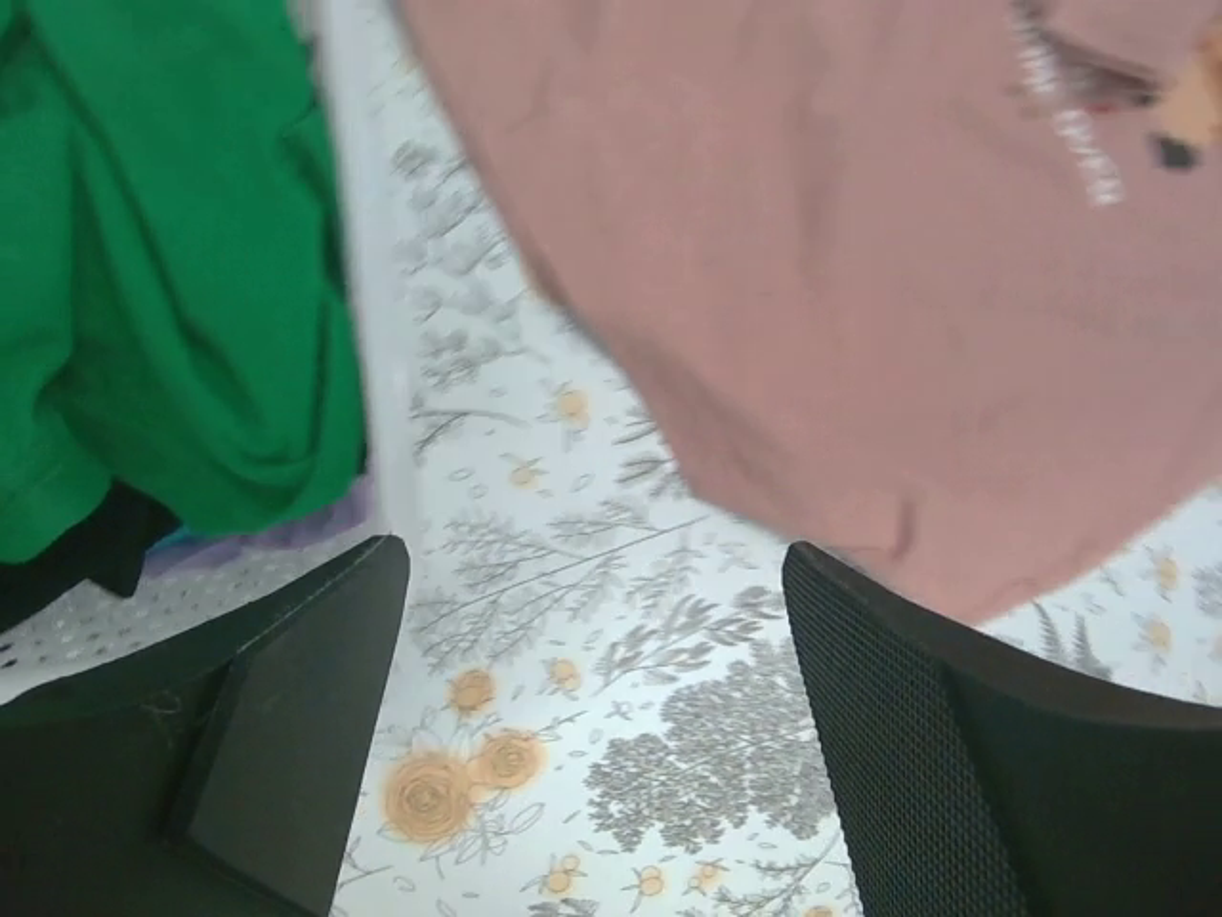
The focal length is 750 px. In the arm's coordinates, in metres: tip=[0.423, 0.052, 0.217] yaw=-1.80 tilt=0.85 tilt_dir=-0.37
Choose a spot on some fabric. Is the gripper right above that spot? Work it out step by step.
Fabric: at (180, 358)
Going straight down, the gripper lands at: (523, 486)
Offset right in the picture ≈ -0.116 m
Offset up in the picture ≈ 0.048 m
Picture right, in the arm's axes = (cos(yaw), sin(yaw)) = (cos(-1.80), sin(-1.80)) = (-0.227, -0.974)
Picture up, in the arm's axes = (-sin(yaw), cos(yaw)) = (0.974, -0.227)
Move = offset right · picture right + offset up · picture up = -0.116 · (-0.227, -0.974) + 0.048 · (0.974, -0.227) = (0.073, 0.102) m
Goal = tip + move = (0.423, 0.052) + (0.073, 0.102) = (0.496, 0.154) m
Distance to move = √(0.073² + 0.102²) = 0.125 m
Lined up (within 0.02 m)? 0.125 ≥ 0.02, so no
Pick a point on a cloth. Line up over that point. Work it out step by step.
Cloth: at (902, 291)
Going straight down, the gripper lands at: (523, 486)
Offset right in the picture ≈ 0.193 m
Offset up in the picture ≈ 0.100 m
Picture right, in the arm's axes = (cos(yaw), sin(yaw)) = (cos(-1.80), sin(-1.80)) = (-0.227, -0.974)
Picture up, in the arm's axes = (-sin(yaw), cos(yaw)) = (0.974, -0.227)
Move = offset right · picture right + offset up · picture up = 0.193 · (-0.227, -0.974) + 0.100 · (0.974, -0.227) = (0.054, -0.211) m
Goal = tip + move = (0.423, 0.052) + (0.054, -0.211) = (0.477, -0.159) m
Distance to move = √(0.054² + (-0.211)²) = 0.218 m
Lined up before the move (within 0.02 m)? 0.218 ≥ 0.02, so no
